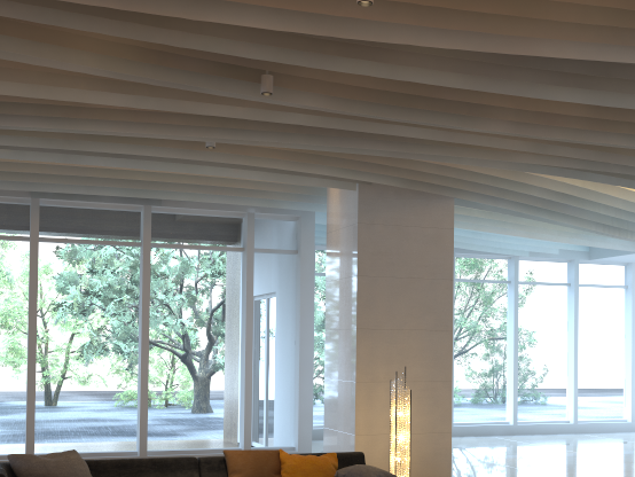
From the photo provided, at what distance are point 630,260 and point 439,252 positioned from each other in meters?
9.11

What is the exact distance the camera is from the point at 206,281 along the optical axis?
14229 mm

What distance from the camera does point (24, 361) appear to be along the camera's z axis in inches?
530

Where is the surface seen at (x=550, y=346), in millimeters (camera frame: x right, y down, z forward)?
(4671, 2161, 19973)

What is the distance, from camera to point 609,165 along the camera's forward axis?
10.4m

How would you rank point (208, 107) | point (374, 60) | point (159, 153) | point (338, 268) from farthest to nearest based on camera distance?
point (338, 268)
point (159, 153)
point (208, 107)
point (374, 60)

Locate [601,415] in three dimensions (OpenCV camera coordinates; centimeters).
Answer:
(579, 361, 2016)

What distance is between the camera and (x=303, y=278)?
566 inches

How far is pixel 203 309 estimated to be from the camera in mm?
14172

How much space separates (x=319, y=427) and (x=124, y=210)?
6299 millimetres

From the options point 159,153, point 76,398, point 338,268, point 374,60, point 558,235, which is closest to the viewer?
point 374,60

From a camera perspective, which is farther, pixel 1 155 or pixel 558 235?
pixel 558 235

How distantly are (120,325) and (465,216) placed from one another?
5289 mm

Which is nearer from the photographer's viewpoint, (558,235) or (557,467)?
(557,467)

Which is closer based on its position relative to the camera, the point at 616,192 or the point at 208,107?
the point at 208,107

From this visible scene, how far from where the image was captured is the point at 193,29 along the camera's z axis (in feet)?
21.7

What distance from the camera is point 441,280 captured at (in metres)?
12.3

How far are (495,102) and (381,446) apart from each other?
5042 mm

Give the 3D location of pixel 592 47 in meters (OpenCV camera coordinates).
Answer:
(1.76, -1.23, 6.49)

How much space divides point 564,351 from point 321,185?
9.96 m

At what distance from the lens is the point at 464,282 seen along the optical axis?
1956 cm

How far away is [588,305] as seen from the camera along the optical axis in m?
20.3

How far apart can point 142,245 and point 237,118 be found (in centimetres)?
494
